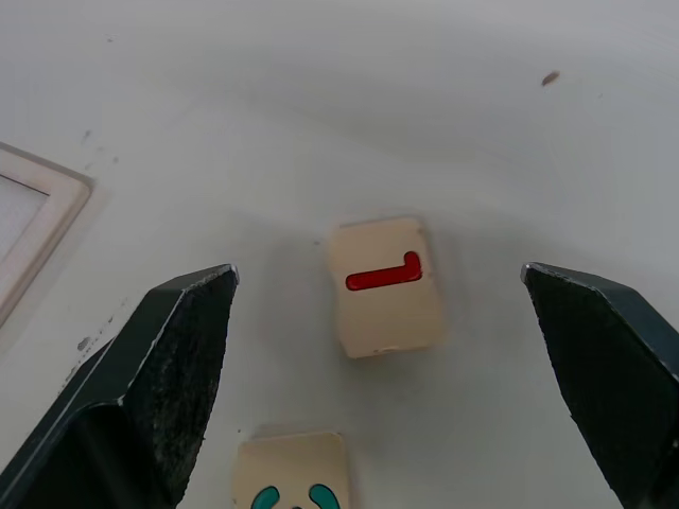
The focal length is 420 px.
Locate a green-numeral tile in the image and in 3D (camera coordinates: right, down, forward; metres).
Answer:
(290, 472), at (-0.012, 0.054, 0.101)

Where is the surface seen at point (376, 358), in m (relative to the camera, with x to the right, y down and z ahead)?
(0.010, 0.028, 0.110)

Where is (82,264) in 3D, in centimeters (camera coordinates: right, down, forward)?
(-7.9, 0.3, 12.6)

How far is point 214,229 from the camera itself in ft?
0.41

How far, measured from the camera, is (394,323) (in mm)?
110

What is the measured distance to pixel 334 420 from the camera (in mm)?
105

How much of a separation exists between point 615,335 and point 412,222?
0.06m

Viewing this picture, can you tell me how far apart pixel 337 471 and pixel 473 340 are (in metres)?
0.05

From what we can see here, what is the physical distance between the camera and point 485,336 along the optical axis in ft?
0.36

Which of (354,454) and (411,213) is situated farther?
(411,213)

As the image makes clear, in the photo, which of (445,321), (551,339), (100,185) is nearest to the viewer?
(551,339)

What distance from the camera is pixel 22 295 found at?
0.12m

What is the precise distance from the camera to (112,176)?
0.446 feet

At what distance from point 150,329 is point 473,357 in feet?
0.26

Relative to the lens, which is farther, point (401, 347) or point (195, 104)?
point (195, 104)

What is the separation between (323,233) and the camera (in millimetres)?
123

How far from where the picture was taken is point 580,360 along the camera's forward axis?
3.05 inches
